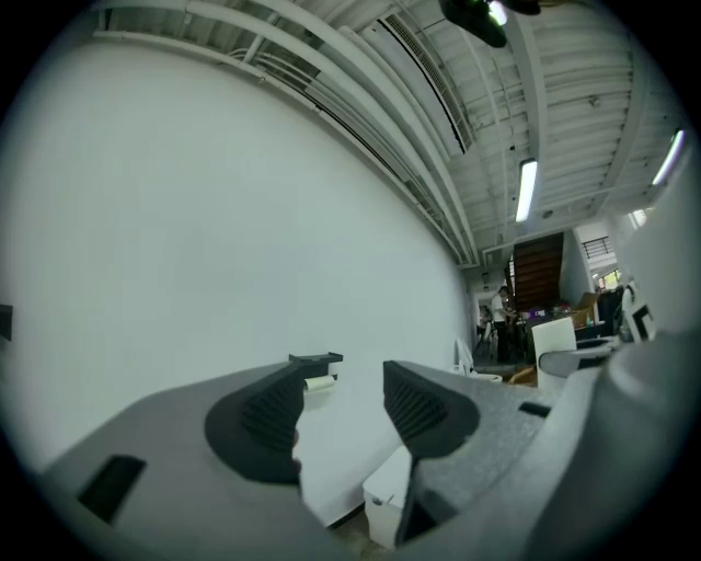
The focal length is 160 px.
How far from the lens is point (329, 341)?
640mm

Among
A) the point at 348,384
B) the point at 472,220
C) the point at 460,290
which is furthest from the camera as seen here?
the point at 460,290

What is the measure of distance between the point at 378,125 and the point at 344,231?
37.27 inches

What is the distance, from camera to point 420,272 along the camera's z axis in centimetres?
153.4

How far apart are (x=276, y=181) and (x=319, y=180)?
0.262m

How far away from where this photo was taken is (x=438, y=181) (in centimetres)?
160.1

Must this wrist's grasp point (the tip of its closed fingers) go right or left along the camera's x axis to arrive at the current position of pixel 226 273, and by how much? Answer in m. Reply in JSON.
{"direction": "left", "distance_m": 0.382}

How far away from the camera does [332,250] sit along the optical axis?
76.0cm

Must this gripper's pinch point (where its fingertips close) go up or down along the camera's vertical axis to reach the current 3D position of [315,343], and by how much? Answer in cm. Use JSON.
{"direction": "down", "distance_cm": 19.4}

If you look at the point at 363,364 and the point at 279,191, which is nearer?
the point at 279,191

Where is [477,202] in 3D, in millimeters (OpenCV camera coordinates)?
(1862, -1136, 1973)

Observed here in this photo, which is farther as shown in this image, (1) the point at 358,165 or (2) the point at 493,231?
(2) the point at 493,231

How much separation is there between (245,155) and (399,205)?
4.484ft

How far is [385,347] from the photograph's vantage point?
90.3 centimetres

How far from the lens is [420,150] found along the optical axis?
1.147 m

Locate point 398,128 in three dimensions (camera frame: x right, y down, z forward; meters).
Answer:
(0.335, -1.077, 0.918)

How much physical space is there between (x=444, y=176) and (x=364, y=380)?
1784 mm

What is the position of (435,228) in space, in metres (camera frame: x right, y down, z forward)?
(1.379, -0.825, 2.483)

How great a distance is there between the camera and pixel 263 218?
54.2 cm

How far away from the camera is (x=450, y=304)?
7.530 ft

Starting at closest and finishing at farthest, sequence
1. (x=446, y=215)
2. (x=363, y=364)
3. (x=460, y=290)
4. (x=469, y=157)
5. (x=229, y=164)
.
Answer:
(x=229, y=164)
(x=363, y=364)
(x=469, y=157)
(x=446, y=215)
(x=460, y=290)

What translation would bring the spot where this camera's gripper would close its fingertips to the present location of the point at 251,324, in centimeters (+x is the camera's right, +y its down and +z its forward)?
(-31.3, 8.8, 34.0)

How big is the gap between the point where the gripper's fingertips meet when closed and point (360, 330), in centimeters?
70.6

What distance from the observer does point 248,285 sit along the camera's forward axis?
46.7cm

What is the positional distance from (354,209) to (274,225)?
1.768 ft

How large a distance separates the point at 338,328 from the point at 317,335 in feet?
0.381

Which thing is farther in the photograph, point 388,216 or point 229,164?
point 388,216
